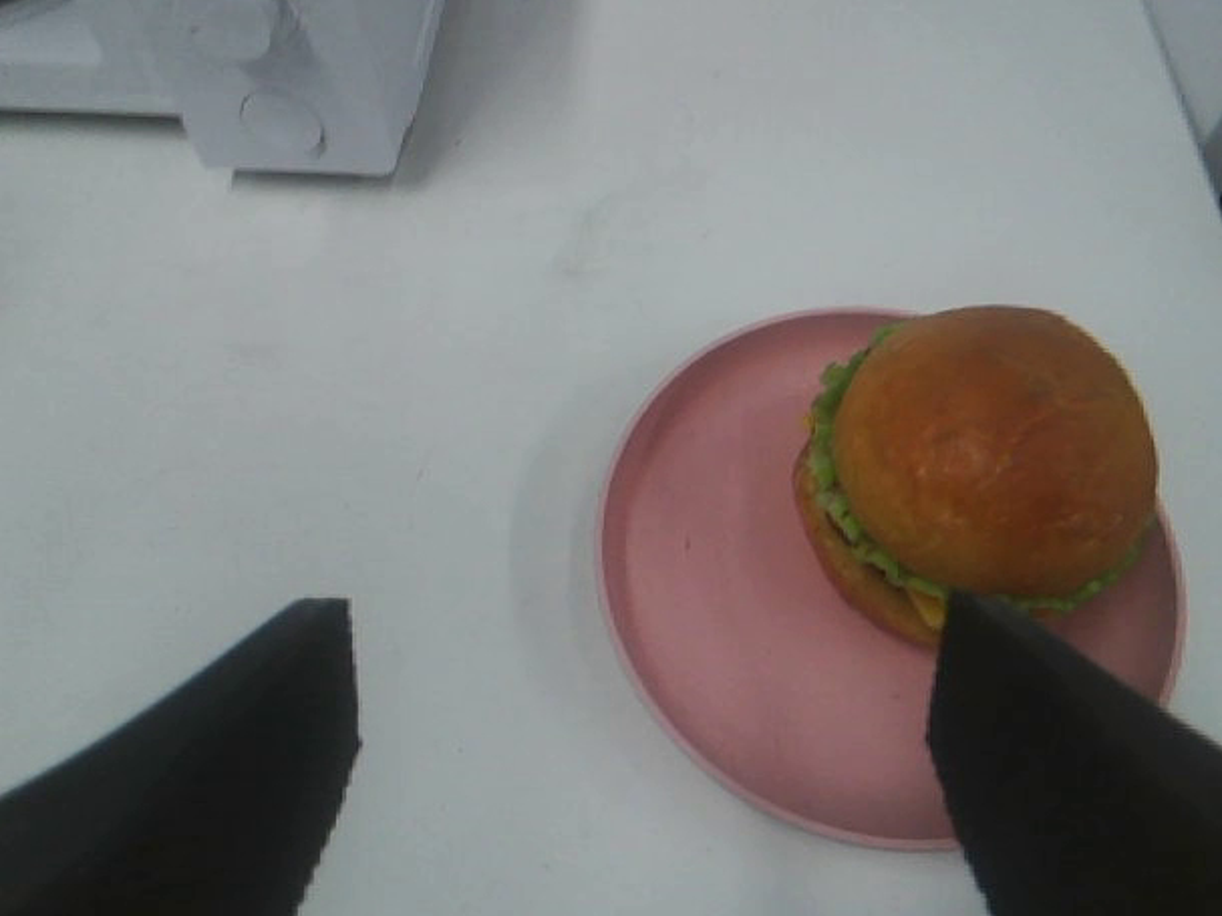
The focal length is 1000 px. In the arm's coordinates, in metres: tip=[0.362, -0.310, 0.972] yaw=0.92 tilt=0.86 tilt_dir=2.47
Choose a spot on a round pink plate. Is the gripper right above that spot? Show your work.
Round pink plate: at (703, 572)
Going straight down, the gripper lands at: (611, 853)
Error right in the picture ≈ 0.035 m
Error up in the picture ≈ 0.099 m
Picture right, in the arm's axes = (cos(yaw), sin(yaw)) = (cos(0.92), sin(0.92)) = (0.606, 0.796)
Picture up, in the arm's axes = (-sin(yaw), cos(yaw)) = (-0.796, 0.606)
Move = error right · picture right + error up · picture up = 0.035 · (0.606, 0.796) + 0.099 · (-0.796, 0.606) = (-0.058, 0.088) m
Target = tip + move = (0.362, -0.310) + (-0.058, 0.088) = (0.304, -0.222) m
Distance to move = √((-0.058)² + 0.088²) = 0.105 m
Lined up (within 0.02 m)? 0.105 ≥ 0.02, so no
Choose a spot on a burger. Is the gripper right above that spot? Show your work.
Burger: at (985, 472)
Going straight down, the gripper lands at: (611, 853)
Error right in the picture ≈ 0.112 m
Error up in the picture ≈ 0.098 m
Picture right, in the arm's axes = (cos(yaw), sin(yaw)) = (cos(0.92), sin(0.92)) = (0.606, 0.796)
Picture up, in the arm's axes = (-sin(yaw), cos(yaw)) = (-0.796, 0.606)
Move = error right · picture right + error up · picture up = 0.112 · (0.606, 0.796) + 0.098 · (-0.796, 0.606) = (-0.010, 0.149) m
Target = tip + move = (0.362, -0.310) + (-0.010, 0.149) = (0.352, -0.161) m
Distance to move = √((-0.010)² + 0.149²) = 0.149 m
Lined up (within 0.02 m)? 0.149 ≥ 0.02, so no
